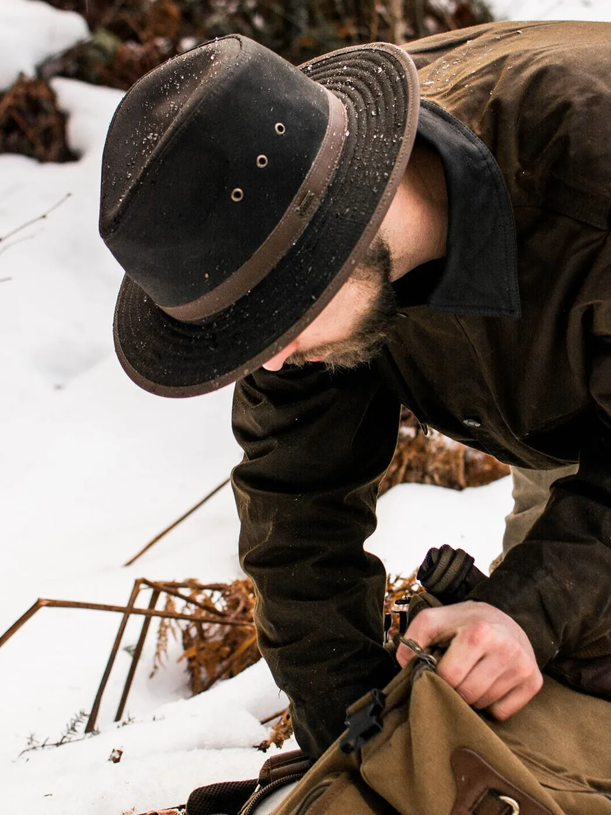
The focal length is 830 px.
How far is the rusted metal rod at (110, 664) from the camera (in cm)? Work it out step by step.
Edges: (138, 579), (87, 732)
Actual size ≈ 41.5 cm
Size in the image = √((138 − 87)² + (732 − 579)²) = 161 px
Depth = focal length × actual size ÷ size in the image = 830 × 41.5 ÷ 161 = 213.9 cm
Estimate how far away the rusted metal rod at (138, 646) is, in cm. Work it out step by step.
Edges: (157, 589), (116, 721)
Actual size ≈ 37.5 cm
Size in the image = √((157 − 116)² + (721 − 589)²) = 138 px
Depth = focal length × actual size ÷ size in the image = 830 × 37.5 ÷ 138 = 225.5 cm
